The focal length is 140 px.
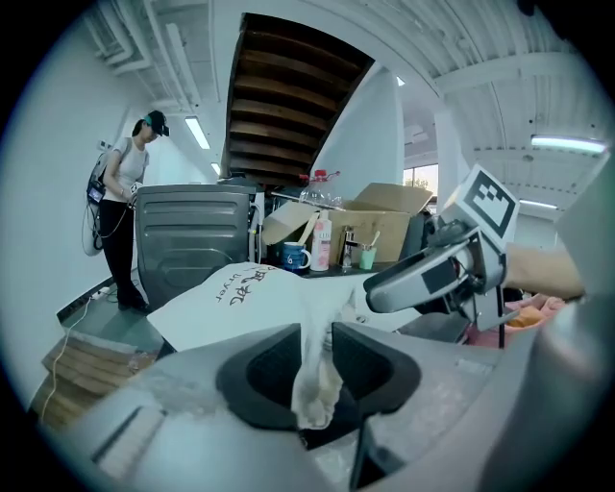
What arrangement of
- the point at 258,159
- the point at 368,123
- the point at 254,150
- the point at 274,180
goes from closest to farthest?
the point at 368,123
the point at 254,150
the point at 258,159
the point at 274,180

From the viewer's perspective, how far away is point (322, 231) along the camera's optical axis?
0.485 m

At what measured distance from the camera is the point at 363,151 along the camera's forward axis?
1223mm

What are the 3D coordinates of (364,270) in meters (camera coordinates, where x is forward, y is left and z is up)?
(0.574, -0.219, -0.084)

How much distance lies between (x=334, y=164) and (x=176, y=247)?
6.129ft

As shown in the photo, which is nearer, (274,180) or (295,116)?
(295,116)

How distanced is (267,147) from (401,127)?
158.3 centimetres

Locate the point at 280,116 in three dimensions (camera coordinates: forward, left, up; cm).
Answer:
(125.0, 34.8, 148.2)

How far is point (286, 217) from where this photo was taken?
644 millimetres

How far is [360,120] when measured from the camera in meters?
1.201

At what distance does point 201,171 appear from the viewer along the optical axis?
3.188m

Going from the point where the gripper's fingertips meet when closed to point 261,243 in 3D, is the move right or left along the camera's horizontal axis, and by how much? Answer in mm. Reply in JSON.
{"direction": "left", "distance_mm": 240}

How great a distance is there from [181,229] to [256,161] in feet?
6.015

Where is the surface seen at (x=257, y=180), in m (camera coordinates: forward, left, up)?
(2.035, 0.842, 1.085)

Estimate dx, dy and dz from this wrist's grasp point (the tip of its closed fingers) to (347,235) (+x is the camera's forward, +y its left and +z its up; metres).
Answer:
(0.448, -0.133, 0.109)

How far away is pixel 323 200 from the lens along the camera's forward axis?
27.62 inches

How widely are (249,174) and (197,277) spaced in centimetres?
199.0

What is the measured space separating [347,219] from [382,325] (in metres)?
0.434

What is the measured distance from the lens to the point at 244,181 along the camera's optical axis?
114.5cm

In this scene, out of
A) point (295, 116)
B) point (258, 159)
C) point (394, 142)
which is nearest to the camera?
point (394, 142)

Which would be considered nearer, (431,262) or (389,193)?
(431,262)

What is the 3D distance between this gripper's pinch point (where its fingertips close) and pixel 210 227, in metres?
0.586

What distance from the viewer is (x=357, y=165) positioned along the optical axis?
1313mm

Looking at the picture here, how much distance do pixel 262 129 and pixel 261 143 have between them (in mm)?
234

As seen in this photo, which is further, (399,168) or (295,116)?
(295,116)

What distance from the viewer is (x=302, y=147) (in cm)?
172.7
